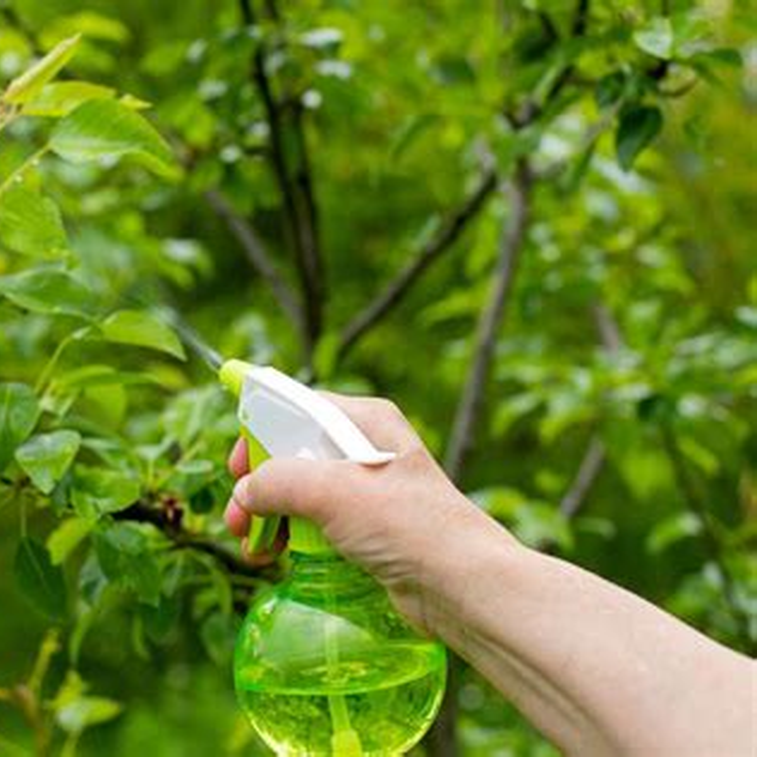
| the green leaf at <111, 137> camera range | 51.2 inches |
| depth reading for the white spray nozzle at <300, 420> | 45.4 inches |
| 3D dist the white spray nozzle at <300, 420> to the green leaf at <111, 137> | 9.5 inches |
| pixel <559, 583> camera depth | 43.6 inches |
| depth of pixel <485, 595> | 43.7 inches |
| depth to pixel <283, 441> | 45.9 inches |
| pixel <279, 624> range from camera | 46.2 inches |
